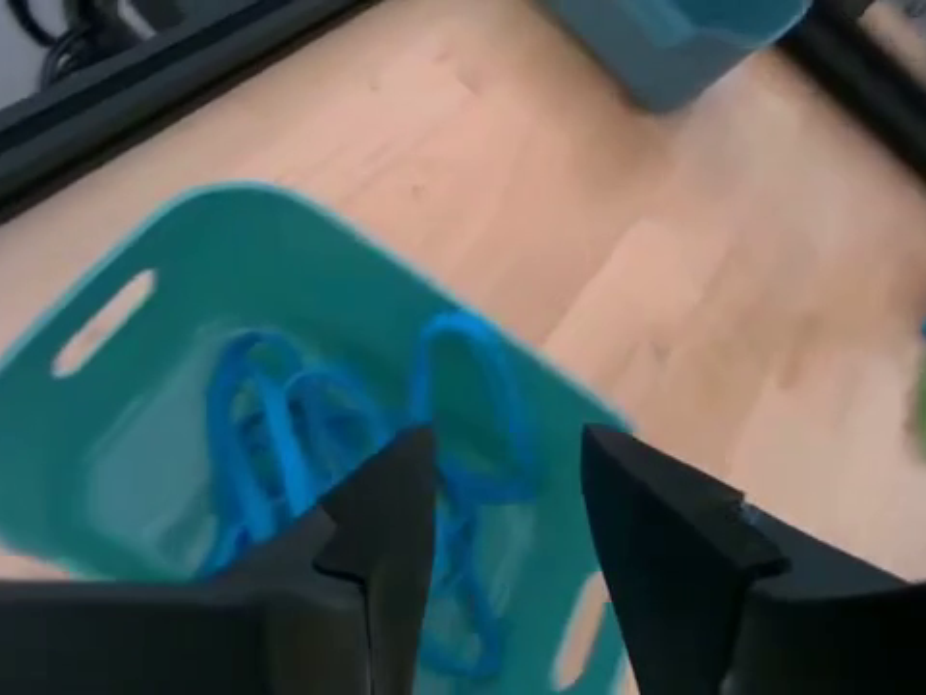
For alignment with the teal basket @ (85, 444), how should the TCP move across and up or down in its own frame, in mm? 110mm left; 26mm down.
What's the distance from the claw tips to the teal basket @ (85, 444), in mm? 125mm.
